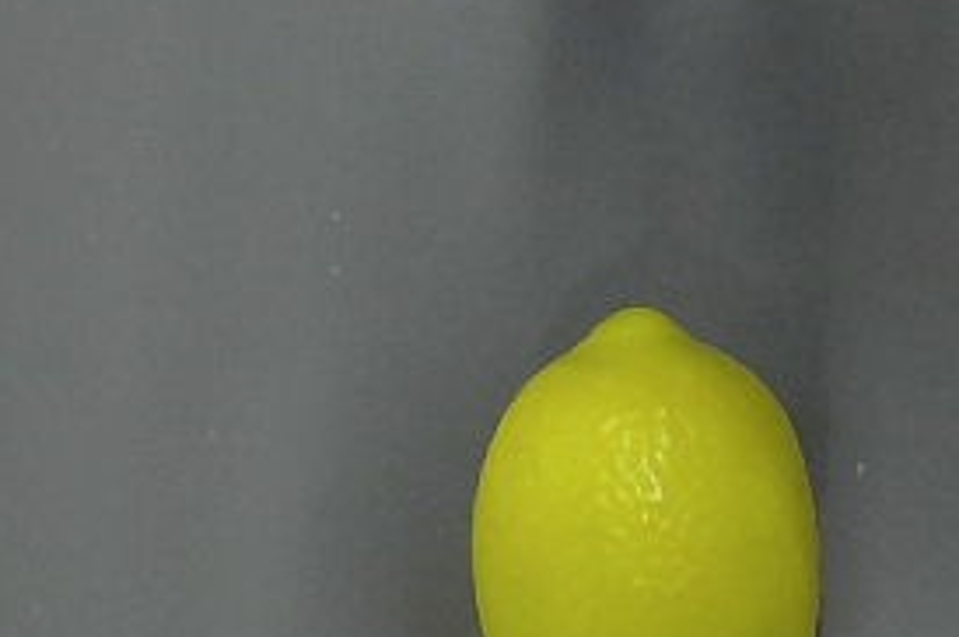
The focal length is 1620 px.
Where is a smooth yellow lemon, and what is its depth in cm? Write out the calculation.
Pixel: (645, 551)
Opposite edges: (474, 570), (817, 570)
Apparent span = 817 - 474 = 343 px
True span ~ 6.2 cm
Distance from the camera = focal length * true span / apparent span = 1620 * 6.2 / 343 = 29.3 cm
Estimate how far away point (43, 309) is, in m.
0.362
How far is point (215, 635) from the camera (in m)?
0.347
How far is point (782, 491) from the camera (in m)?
0.292
